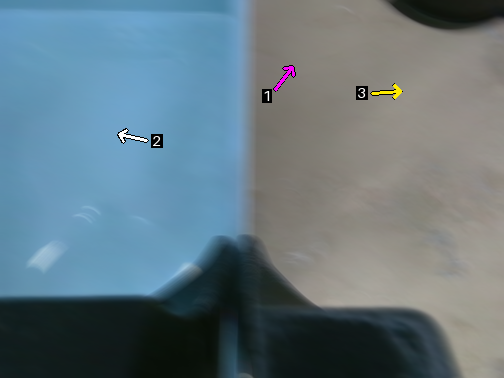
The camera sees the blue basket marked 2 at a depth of 25.9 cm.
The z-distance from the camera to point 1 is 33.8 cm.
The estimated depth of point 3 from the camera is 34.5 cm.
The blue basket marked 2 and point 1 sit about 19.7 cm from each other.
